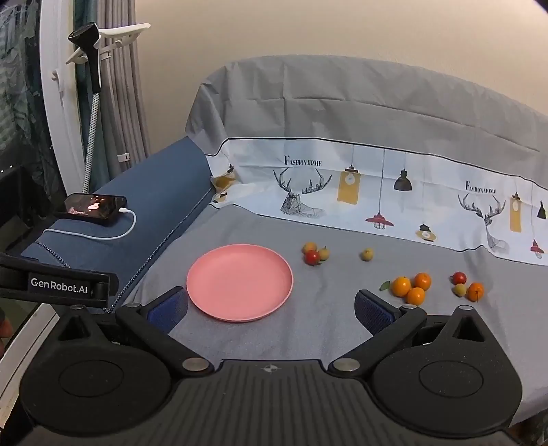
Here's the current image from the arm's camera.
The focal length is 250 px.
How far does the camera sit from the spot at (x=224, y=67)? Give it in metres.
It's about 0.706 metres away.
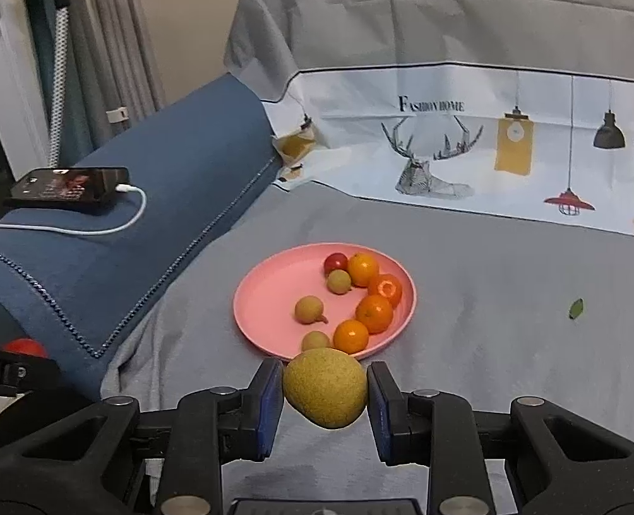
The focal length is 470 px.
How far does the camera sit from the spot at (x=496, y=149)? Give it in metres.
It's about 0.749 metres away.
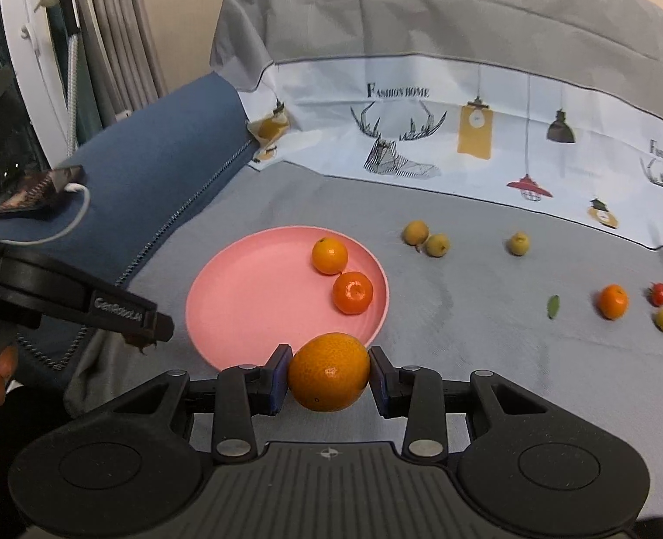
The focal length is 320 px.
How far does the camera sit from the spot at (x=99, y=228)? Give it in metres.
It's about 0.288 metres away.
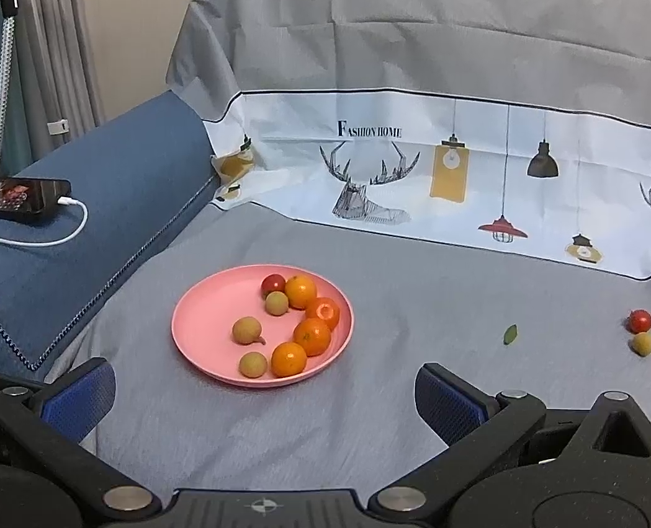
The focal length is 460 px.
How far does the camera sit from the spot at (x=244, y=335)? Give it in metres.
It's about 0.489 metres away.
